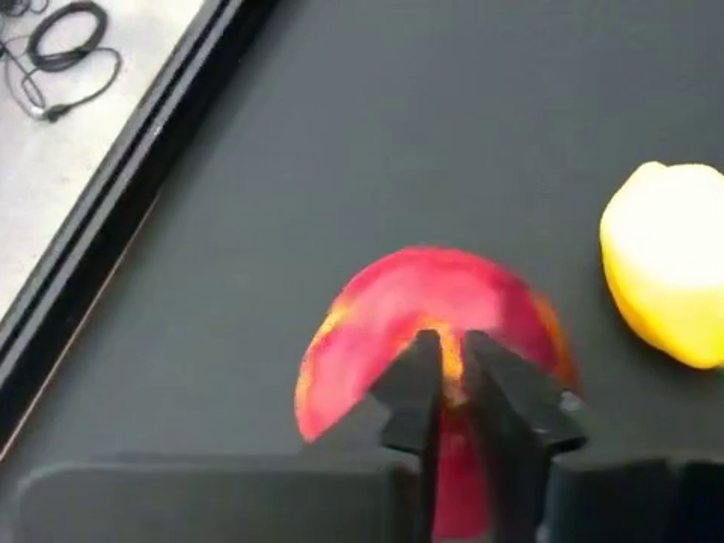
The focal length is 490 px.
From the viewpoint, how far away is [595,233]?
18.3cm

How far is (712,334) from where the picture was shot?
0.130 metres

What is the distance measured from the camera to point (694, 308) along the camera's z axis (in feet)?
0.430

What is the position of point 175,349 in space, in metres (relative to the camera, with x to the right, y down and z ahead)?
(-0.085, 0.036, 0.231)

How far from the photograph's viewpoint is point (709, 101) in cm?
18.2

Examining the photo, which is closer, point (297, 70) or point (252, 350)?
point (252, 350)

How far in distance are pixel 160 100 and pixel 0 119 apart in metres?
1.955

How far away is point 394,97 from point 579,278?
12.1 centimetres

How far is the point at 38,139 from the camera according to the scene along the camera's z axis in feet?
5.573

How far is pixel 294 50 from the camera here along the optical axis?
0.262m

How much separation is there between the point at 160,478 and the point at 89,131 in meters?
1.856

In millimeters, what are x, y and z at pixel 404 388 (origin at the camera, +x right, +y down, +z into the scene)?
(7, 18, 76)

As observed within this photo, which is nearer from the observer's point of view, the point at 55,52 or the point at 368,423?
the point at 368,423

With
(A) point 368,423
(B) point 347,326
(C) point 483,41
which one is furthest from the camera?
(C) point 483,41

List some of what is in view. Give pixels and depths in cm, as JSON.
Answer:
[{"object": "red apple", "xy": [427, 287], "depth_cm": 11.6}]

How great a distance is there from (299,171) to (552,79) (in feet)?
0.403

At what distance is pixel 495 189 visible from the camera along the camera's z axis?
0.663 feet

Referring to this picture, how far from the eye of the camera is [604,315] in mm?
173
